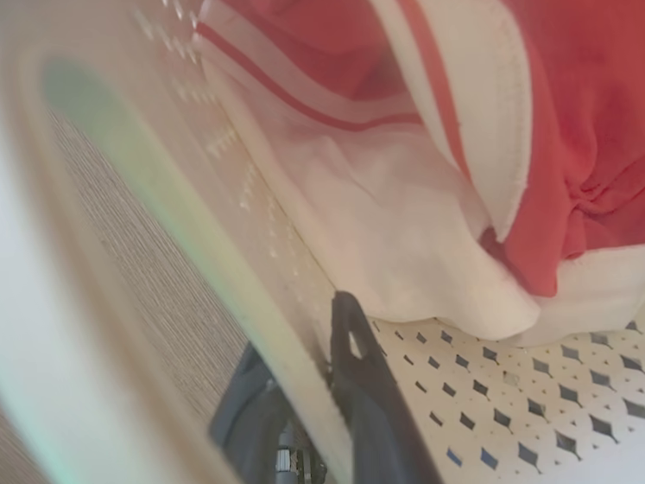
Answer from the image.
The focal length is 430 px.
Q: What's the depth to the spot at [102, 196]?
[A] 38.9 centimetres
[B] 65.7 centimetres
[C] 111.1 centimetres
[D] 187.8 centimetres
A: A
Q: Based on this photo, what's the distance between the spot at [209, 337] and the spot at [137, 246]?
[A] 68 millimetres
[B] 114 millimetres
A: B
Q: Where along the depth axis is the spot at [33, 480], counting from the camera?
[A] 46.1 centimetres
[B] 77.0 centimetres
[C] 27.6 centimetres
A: A
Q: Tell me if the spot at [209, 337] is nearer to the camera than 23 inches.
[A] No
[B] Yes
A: B
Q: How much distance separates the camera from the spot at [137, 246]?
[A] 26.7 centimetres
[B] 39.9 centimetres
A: B
